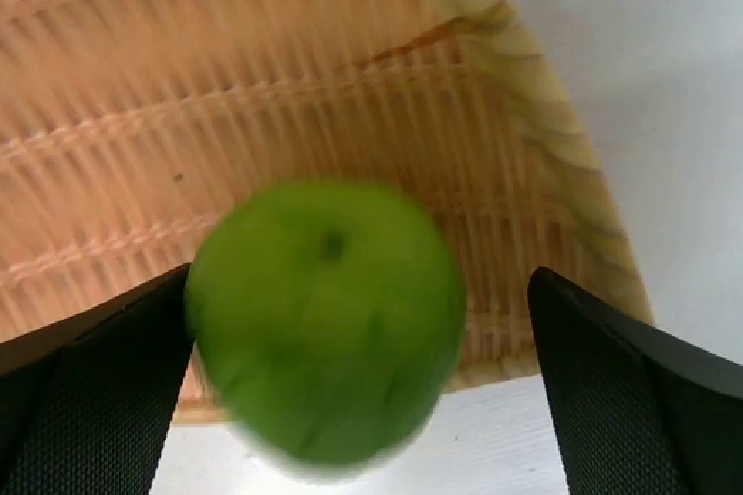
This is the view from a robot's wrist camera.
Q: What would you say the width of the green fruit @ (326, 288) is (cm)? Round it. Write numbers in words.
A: Six centimetres
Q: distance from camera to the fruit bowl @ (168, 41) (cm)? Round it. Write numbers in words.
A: Fourteen centimetres
